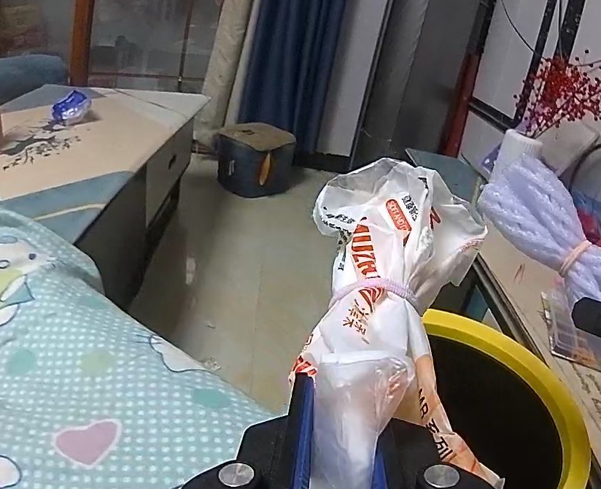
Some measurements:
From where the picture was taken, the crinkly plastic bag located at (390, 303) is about 5 inches away.
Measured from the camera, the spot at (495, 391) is 17 inches away.
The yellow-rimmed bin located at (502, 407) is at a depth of 17 inches.
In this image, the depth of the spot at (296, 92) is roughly 78 inches.
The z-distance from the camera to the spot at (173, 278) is 51 inches.
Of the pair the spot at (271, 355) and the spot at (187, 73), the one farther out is the spot at (187, 73).
